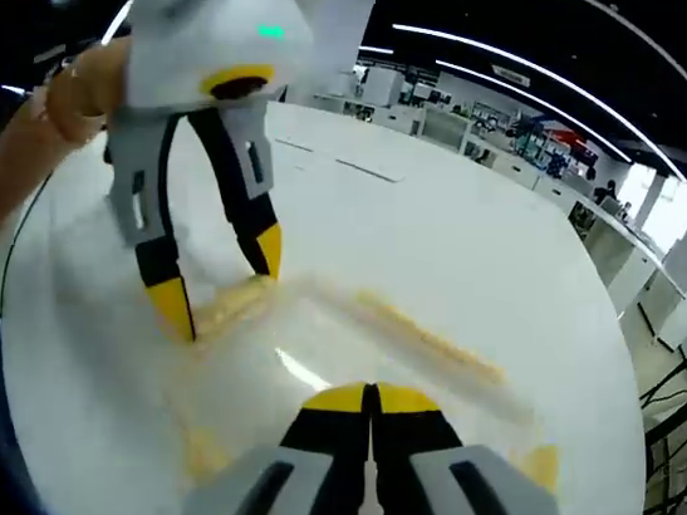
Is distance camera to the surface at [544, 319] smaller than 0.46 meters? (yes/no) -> Yes.
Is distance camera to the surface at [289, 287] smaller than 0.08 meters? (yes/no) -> No.
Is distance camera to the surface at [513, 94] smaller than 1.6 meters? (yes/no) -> No.
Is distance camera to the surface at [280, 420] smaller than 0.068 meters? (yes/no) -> No.
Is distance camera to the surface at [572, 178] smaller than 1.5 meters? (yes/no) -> No.
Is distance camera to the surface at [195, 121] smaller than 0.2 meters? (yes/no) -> Yes.
